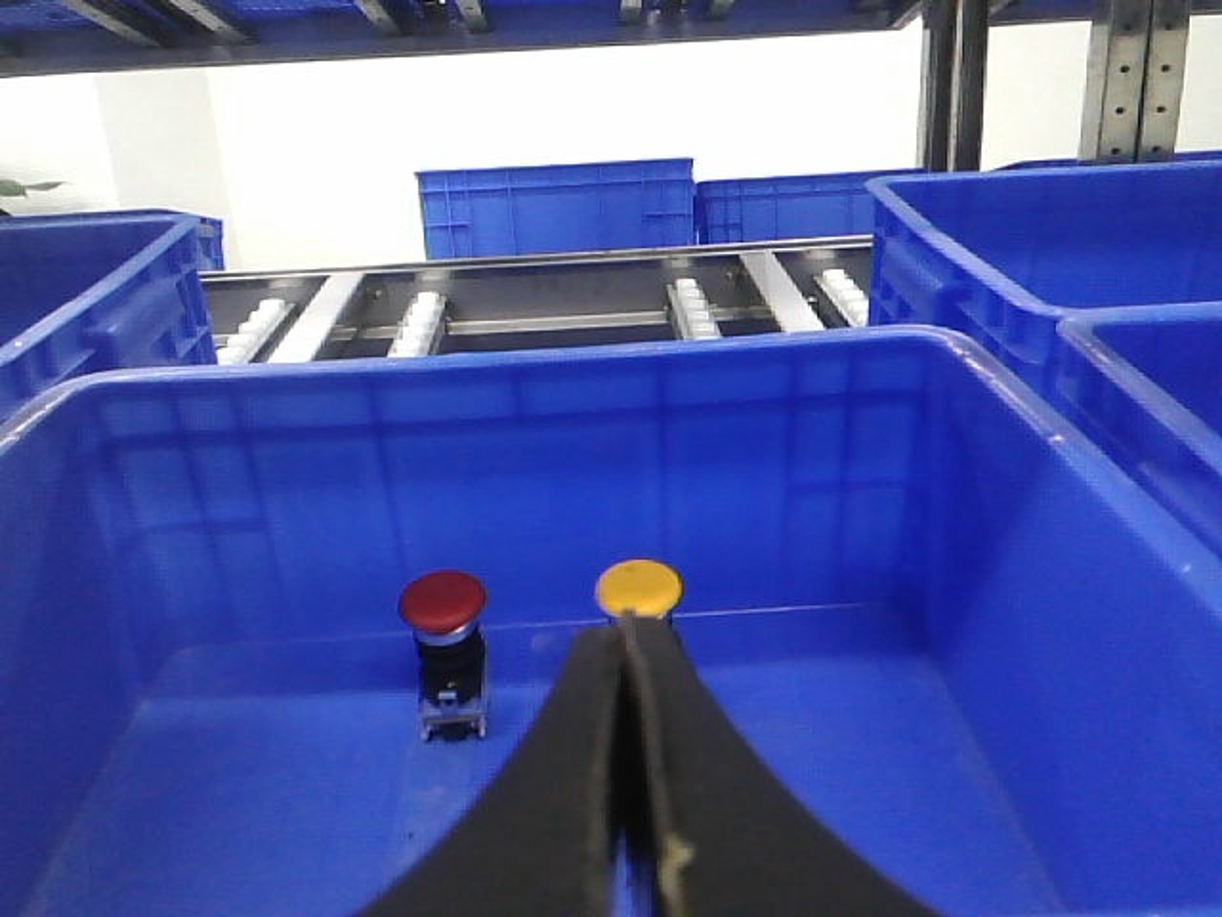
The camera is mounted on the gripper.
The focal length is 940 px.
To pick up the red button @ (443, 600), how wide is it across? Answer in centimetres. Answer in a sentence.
Edge to edge, the red button @ (443, 600) spans 3.6 centimetres.
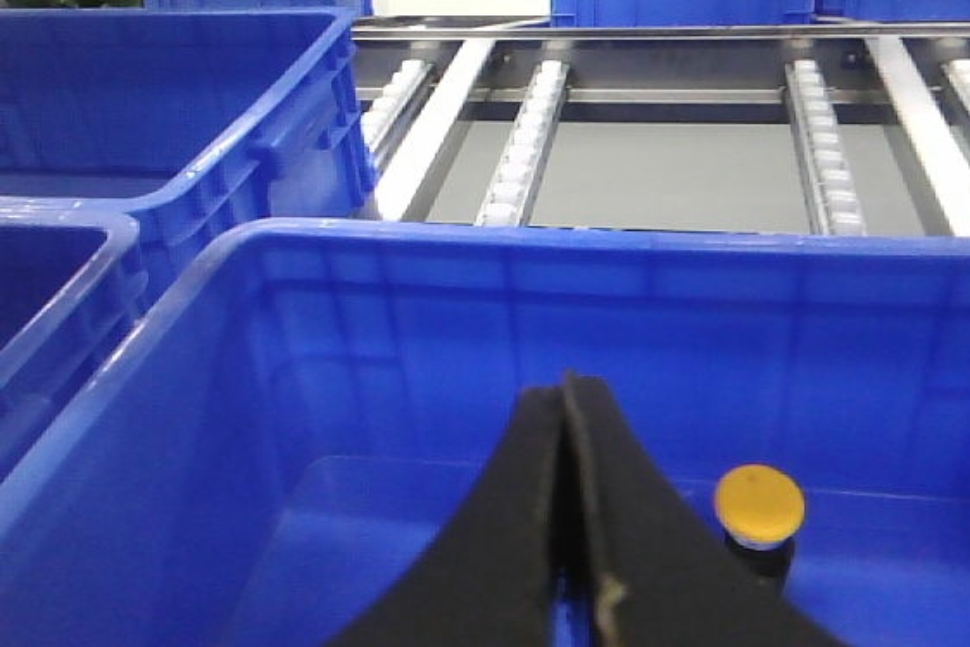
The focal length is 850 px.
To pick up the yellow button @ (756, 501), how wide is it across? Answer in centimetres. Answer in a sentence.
Edge to edge, the yellow button @ (756, 501) spans 3.8 centimetres.
